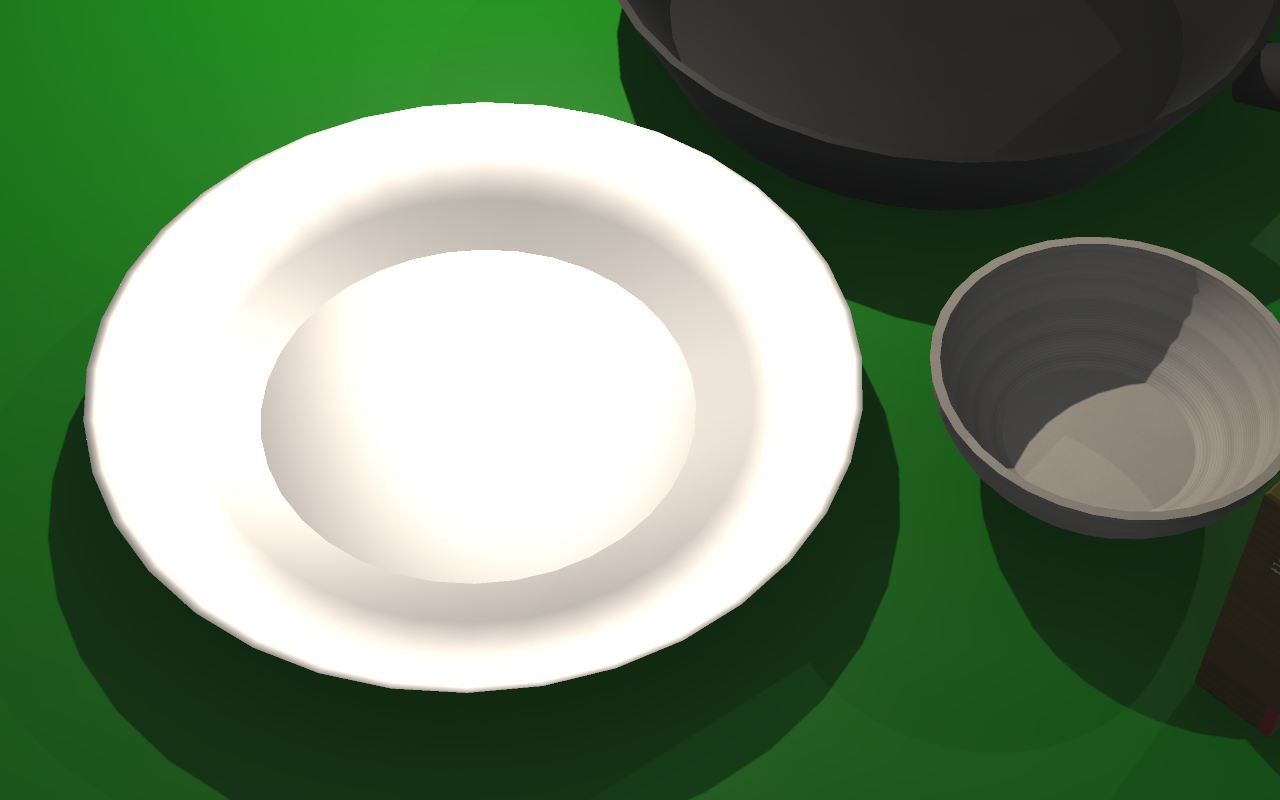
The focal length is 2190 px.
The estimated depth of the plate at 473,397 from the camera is 67.4 centimetres.
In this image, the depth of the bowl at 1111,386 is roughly 68.0 centimetres.
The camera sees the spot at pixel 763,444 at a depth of 65.3 centimetres.
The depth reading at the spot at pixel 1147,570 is 64.0 centimetres.
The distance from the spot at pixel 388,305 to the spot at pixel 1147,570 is 25.0 centimetres.
